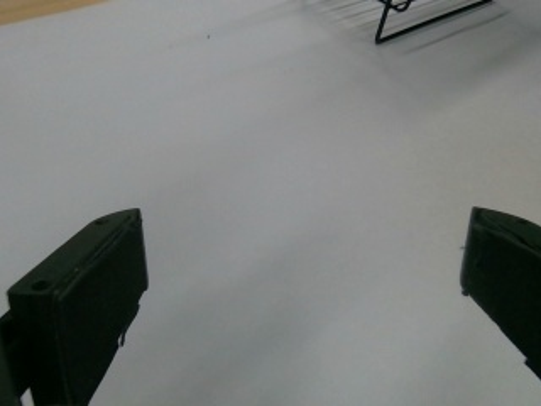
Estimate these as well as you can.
Operator: If you measured straight from the point at column 366, row 295 to the point at column 496, row 378 with a ruler, what would you get? Measure in centimeters. Leave out the unit.
Robot: 6.4
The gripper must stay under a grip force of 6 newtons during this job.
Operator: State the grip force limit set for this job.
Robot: The grip force limit is 6 newtons.
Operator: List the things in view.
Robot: Two dark gripper fingers, part of a black wire rack, a pale surface, a tan strip
Operator: Which of the rack at column 431, row 22 and the point at column 180, row 224 is at the front, depth-wise?
Robot: point at column 180, row 224
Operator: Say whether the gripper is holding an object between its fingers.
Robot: No, nothing is held.
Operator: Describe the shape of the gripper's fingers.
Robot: Blocky with angled tips
Operator: So how far away from us is the point at column 366, row 295 in this picture? Measure in centimeters. Leave out the unit.
Robot: 18.0
Operator: Tell me the distance between the camera and the point at column 497, row 269. Measure in centimeters. Leave out the unit.
Robot: 8.0
